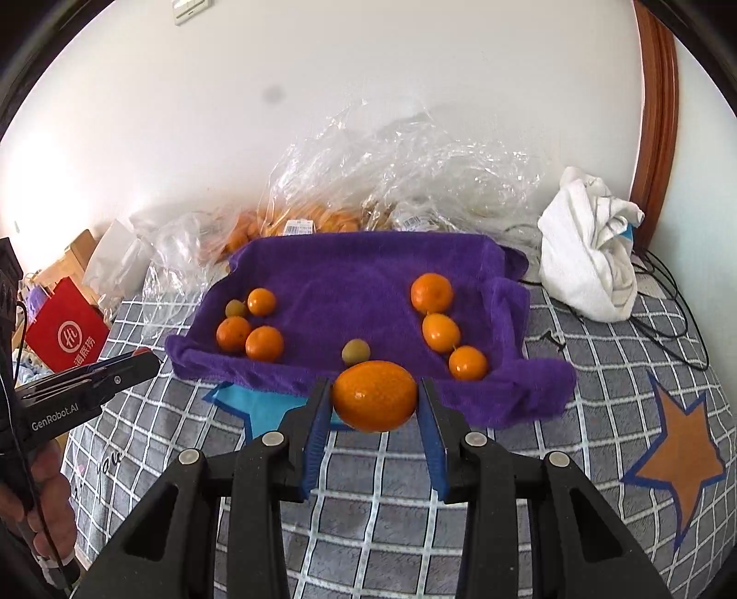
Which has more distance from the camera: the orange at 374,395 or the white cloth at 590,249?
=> the white cloth
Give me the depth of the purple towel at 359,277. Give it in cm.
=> 34.2 cm
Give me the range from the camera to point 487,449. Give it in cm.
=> 7.1 cm
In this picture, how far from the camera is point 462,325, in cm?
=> 27.1 cm
